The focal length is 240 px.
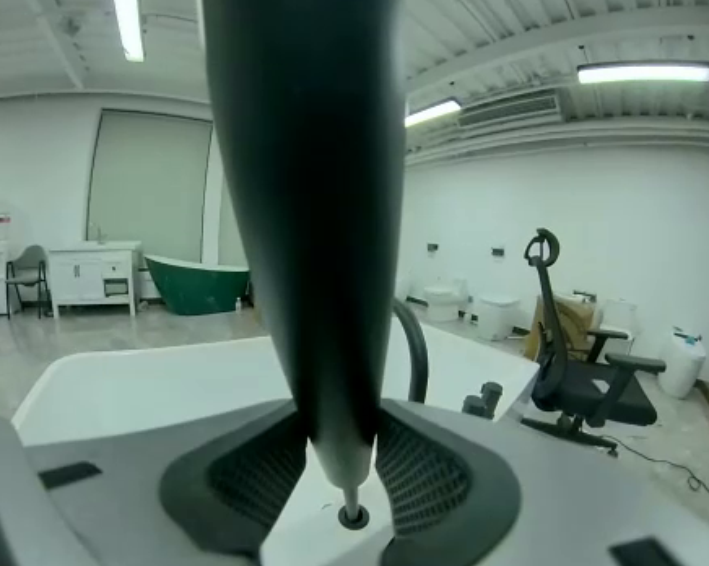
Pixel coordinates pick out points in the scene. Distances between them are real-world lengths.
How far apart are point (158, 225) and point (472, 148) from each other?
4482 millimetres

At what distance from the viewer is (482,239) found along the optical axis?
3.412 m

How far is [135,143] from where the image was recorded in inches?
88.44

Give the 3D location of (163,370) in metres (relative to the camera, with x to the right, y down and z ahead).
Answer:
(-0.606, 0.284, 0.635)

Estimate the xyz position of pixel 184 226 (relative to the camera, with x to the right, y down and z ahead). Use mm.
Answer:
(-2333, -767, 2890)

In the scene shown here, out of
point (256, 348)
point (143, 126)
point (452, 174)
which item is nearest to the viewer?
point (256, 348)

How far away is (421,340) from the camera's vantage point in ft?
1.040

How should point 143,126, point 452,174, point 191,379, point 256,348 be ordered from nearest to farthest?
point 191,379 < point 256,348 < point 143,126 < point 452,174

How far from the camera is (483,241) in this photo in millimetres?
3392

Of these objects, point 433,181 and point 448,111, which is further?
point 433,181

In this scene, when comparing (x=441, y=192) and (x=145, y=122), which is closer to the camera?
(x=145, y=122)

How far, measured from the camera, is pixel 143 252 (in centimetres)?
261.5

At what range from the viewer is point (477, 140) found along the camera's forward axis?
2907mm

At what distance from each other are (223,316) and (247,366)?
2.194 metres

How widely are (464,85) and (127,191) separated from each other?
14.379 ft

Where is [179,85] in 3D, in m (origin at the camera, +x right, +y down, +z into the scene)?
(-2.222, -2.550, 2.177)

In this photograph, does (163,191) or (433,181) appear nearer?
(163,191)

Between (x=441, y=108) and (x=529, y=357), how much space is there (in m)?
2.830

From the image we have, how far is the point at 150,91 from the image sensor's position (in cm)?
198.9

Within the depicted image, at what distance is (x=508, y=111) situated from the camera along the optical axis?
7.427 ft

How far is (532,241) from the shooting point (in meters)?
1.023

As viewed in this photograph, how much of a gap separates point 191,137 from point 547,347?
4241 mm

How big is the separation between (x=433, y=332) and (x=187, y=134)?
3800 millimetres
